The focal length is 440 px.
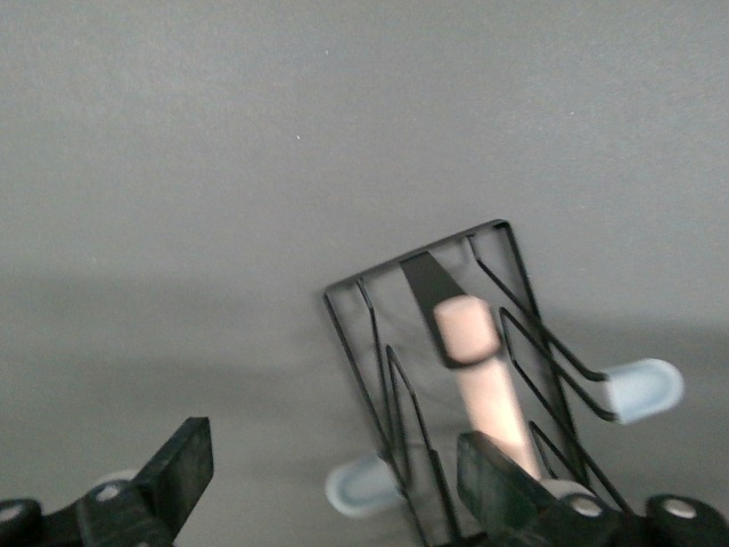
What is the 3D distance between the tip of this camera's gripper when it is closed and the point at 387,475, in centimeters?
2.1

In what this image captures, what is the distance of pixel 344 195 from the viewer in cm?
29.1

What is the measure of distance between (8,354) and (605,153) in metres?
0.43

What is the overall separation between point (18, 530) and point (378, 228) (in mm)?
234

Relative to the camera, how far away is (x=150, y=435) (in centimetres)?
32.5

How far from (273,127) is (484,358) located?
21.7cm

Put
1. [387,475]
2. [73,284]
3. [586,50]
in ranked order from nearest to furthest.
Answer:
[387,475]
[586,50]
[73,284]

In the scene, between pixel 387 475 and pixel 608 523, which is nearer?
pixel 608 523

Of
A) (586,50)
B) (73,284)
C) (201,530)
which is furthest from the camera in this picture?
(201,530)

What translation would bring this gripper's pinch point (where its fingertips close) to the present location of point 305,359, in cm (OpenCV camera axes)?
(-3.4, -0.5, 14.9)

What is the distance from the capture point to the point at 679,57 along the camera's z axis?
0.899 ft

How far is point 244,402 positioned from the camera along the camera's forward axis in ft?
1.05

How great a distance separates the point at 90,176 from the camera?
289 mm

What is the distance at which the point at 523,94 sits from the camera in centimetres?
27.9

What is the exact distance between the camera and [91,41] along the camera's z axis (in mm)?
273

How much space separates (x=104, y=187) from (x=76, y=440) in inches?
7.42

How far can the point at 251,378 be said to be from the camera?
316mm

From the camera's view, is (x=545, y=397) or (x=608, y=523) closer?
(x=608, y=523)

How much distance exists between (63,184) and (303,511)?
28.9 cm

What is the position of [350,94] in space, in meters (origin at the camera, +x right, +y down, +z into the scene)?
(-0.011, -0.117, 0.279)

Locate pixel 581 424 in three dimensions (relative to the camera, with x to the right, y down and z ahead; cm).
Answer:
(15.7, 10.7, 32.2)

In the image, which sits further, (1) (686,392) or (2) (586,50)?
(1) (686,392)

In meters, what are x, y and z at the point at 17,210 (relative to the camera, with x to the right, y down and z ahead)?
(-0.234, -0.046, 0.293)

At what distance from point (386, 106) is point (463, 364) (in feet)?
0.66

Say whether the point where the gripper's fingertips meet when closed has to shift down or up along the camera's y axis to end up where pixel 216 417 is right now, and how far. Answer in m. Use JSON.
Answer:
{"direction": "down", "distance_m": 0.040}

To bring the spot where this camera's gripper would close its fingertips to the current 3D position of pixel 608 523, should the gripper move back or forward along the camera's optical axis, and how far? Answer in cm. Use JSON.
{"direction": "back", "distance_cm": 6.8}

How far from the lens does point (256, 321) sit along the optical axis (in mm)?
308
